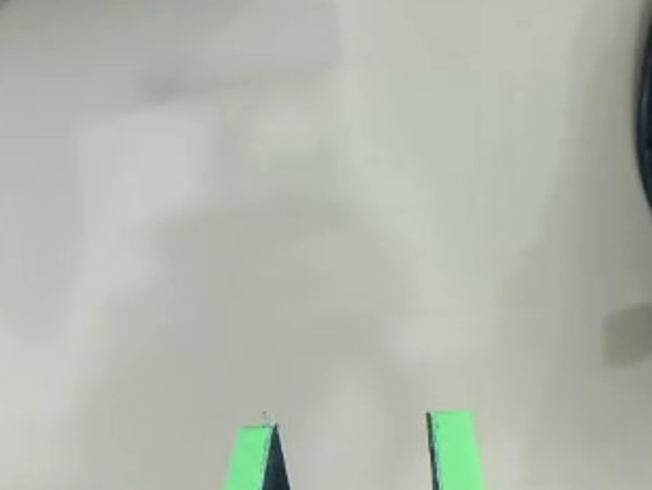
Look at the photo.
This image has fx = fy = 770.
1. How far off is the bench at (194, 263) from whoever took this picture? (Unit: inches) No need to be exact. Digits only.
15
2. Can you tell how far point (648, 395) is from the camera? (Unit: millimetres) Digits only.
411
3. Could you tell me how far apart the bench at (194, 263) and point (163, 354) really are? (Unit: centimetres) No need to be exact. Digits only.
5
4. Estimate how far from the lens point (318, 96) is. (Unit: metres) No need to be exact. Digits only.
0.37
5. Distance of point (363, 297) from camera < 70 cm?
Yes
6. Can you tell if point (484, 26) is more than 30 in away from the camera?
No
